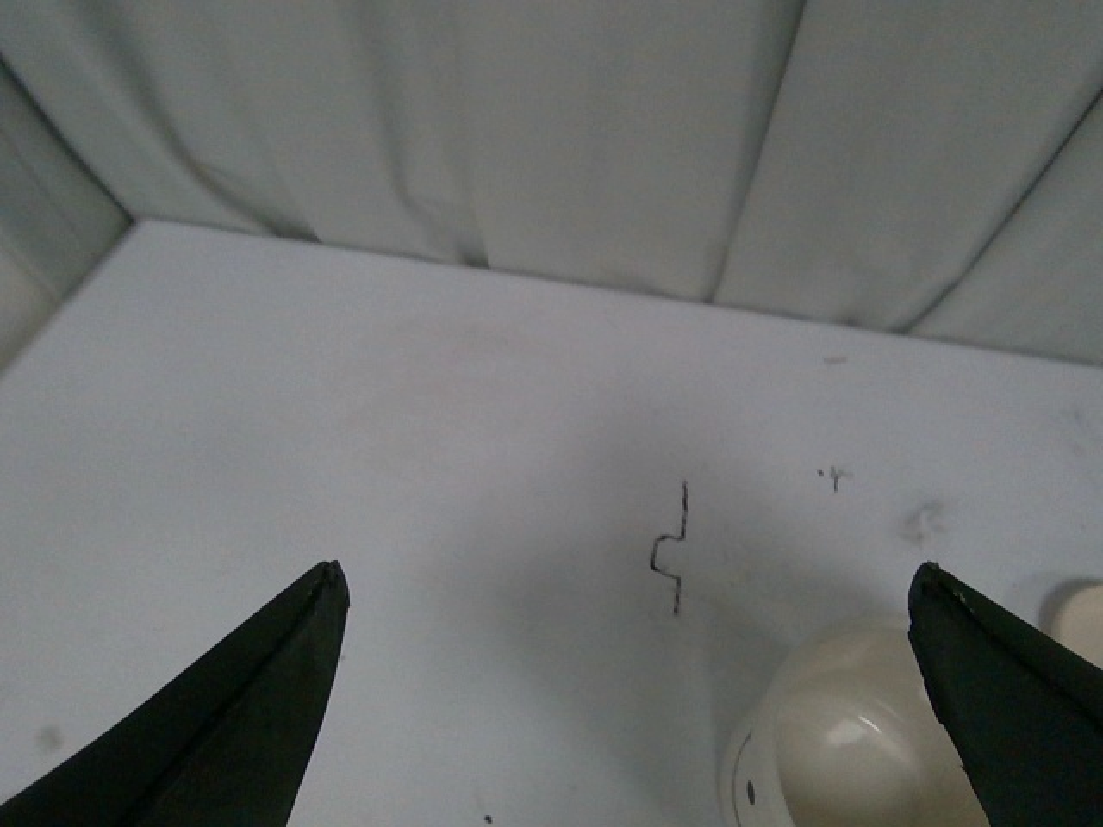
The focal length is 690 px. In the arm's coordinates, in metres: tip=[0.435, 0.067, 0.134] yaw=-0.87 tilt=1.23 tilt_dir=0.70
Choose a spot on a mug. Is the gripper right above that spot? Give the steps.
Mug: pixel (845, 743)
Going straight down, the gripper lands: below the image
Offset right in the image ≈ 0.118 m
Offset up in the image ≈ 0.035 m
Image right, in the arm's axes = (cos(yaw), sin(yaw)) = (cos(-0.87), sin(-0.87)) = (0.645, -0.764)
Image up, in the arm's axes = (-sin(yaw), cos(yaw)) = (0.764, 0.645)
Move = offset right · image right + offset up · image up = 0.118 · (0.645, -0.764) + 0.035 · (0.764, 0.645) = (0.103, -0.068) m
Goal = tip + move = (0.435, 0.067) + (0.103, -0.068) = (0.538, -0.001) m
Distance to move = √(0.103² + (-0.068)²) = 0.123 m
Lined up (within 0.02 m)? 0.123 ≥ 0.02, so no
